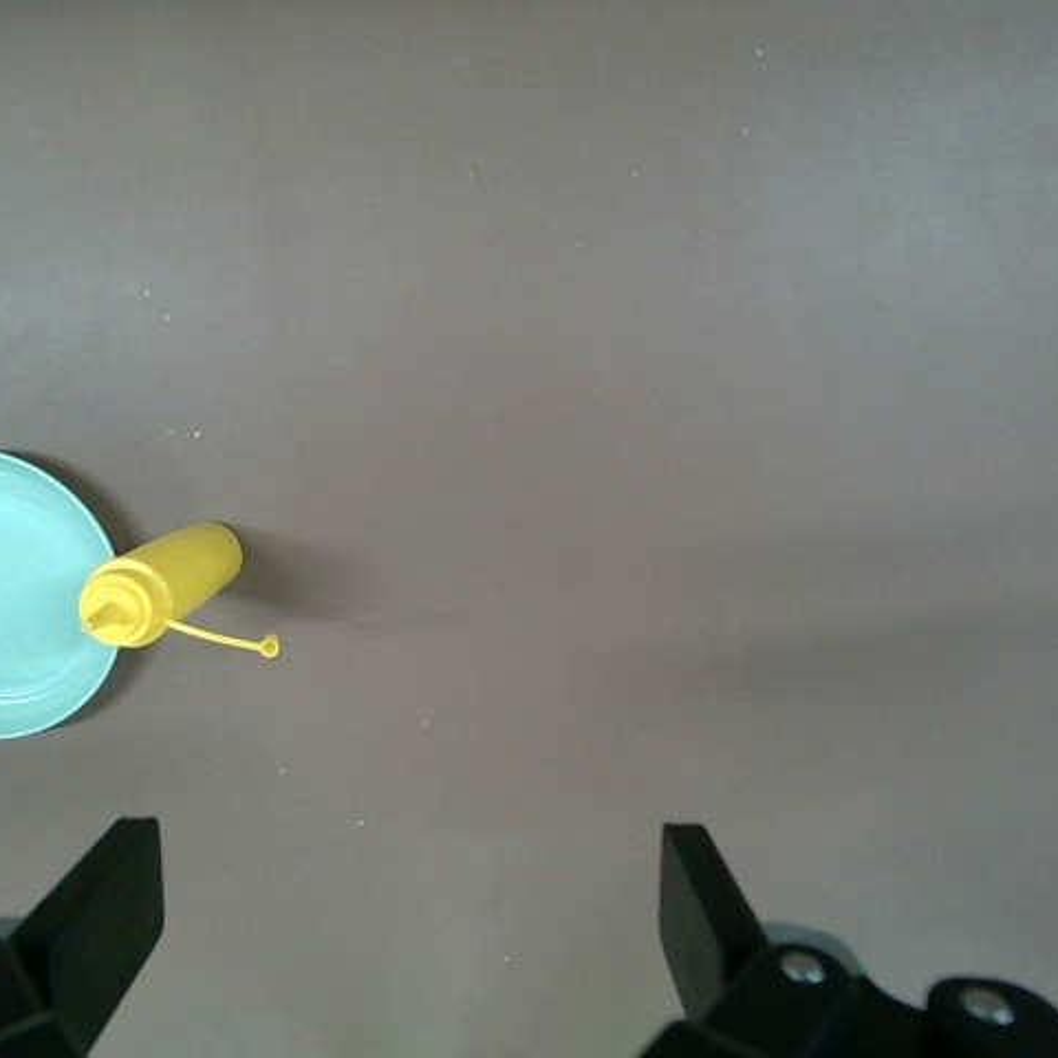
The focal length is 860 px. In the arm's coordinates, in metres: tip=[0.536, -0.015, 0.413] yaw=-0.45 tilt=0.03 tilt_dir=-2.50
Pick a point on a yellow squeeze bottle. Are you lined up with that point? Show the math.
Yellow squeeze bottle: at (139, 596)
Spot straight below the gripper: (461, 533)
Offset right in the image ≈ -0.159 m
Offset up in the image ≈ -0.009 m
Image right, in the arm's axes = (cos(yaw), sin(yaw)) = (cos(-0.45), sin(-0.45)) = (0.900, -0.435)
Image up, in the arm's axes = (-sin(yaw), cos(yaw)) = (0.435, 0.900)
Move = offset right × image right + offset up × image up = -0.159 × (0.900, -0.435) + (-0.009) × (0.435, 0.900) = (-0.147, 0.061) m
New position = tip + move = (0.536, -0.015) + (-0.147, 0.061) = (0.389, 0.046) m
Length of the move = √((-0.147)² + 0.061²) = 0.159 m
Lined up (within 0.02 m)? 0.159 ≥ 0.02, so no
